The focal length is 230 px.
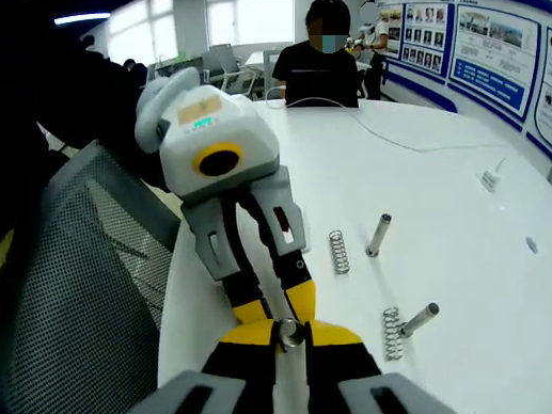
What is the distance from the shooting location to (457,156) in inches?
16.22

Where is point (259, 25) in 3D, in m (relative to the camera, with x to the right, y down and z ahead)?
(-0.384, -3.511, 3.283)

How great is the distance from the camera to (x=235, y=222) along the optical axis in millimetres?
178

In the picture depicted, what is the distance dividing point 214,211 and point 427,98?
133.21 inches

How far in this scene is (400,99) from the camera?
2.98 m

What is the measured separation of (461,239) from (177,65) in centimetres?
479.4

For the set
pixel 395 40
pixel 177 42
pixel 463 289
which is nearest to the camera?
pixel 463 289

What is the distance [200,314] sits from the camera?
0.20 m

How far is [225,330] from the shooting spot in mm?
187

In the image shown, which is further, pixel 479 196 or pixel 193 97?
pixel 479 196

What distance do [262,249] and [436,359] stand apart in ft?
0.75

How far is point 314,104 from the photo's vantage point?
24.60 inches

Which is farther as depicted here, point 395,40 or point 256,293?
point 395,40

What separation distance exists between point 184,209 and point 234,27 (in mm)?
4738

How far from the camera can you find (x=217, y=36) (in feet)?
11.06

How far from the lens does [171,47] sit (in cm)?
330.4

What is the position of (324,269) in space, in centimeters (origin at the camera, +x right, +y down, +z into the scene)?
(5.1, 6.7, 23.2)

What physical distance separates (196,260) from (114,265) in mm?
101

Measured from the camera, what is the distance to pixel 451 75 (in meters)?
1.72

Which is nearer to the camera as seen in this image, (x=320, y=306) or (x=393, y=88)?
(x=320, y=306)

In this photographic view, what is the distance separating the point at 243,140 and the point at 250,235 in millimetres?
175

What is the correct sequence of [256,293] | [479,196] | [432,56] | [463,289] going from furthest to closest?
[432,56] > [479,196] > [463,289] > [256,293]

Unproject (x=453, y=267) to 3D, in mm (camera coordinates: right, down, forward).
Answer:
(220, 74, 209)
